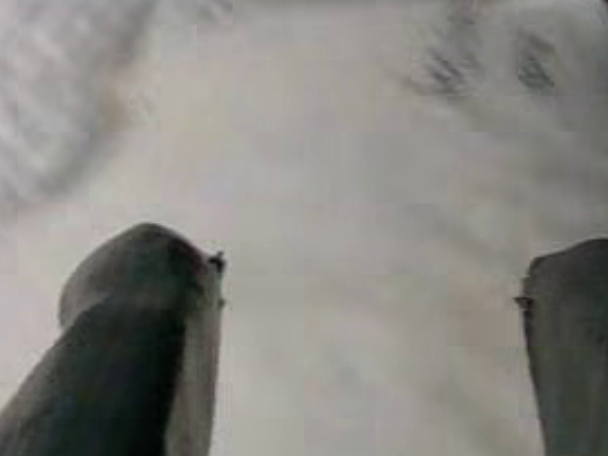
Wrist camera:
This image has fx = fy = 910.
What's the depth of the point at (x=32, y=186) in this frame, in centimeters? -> 59.6 cm.
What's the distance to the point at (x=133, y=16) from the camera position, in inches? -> 32.0 in.
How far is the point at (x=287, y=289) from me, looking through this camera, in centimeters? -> 30.1 cm.
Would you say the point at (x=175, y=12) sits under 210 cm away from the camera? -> Yes.
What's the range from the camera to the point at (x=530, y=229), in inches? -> 14.3 in.
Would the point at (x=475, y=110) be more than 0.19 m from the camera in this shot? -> Yes.
